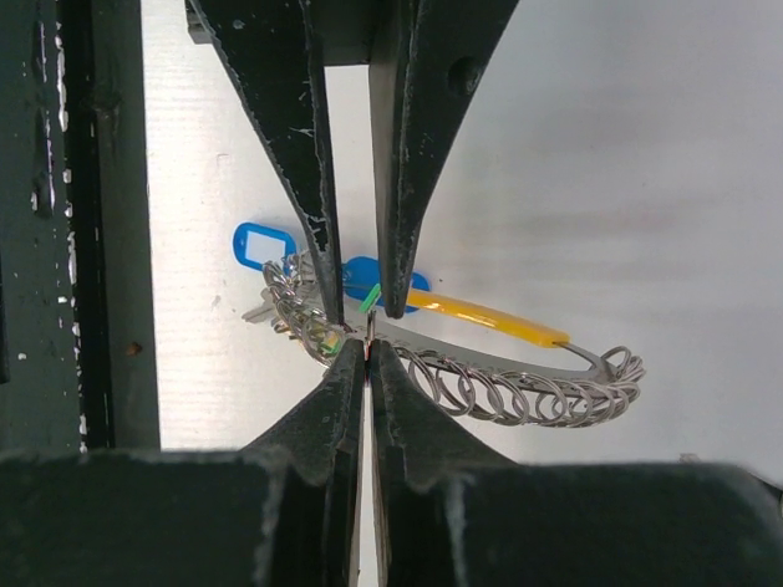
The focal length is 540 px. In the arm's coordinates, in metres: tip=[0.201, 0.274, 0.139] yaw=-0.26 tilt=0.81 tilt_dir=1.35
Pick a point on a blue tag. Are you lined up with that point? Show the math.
Blue tag: at (264, 244)
Going straight down, the gripper lands at: (379, 300)
Offset right in the image ~ -0.060 m
Offset up in the image ~ 0.030 m
Image right, in the arm's axes = (cos(yaw), sin(yaw)) = (cos(-0.26), sin(-0.26)) = (0.966, -0.257)
Image up, in the arm's axes = (-sin(yaw), cos(yaw)) = (0.257, 0.966)
Move = offset right * image right + offset up * image up = -0.060 * (0.966, -0.257) + 0.030 * (0.257, 0.966) = (-0.050, 0.044) m
New position = tip + move = (0.201, 0.274) + (-0.050, 0.044) = (0.151, 0.318) m
Length of the move = sqrt((-0.050)**2 + 0.044**2) = 0.067 m
Lined up (within 0.02 m)? 0.067 >= 0.02, so no
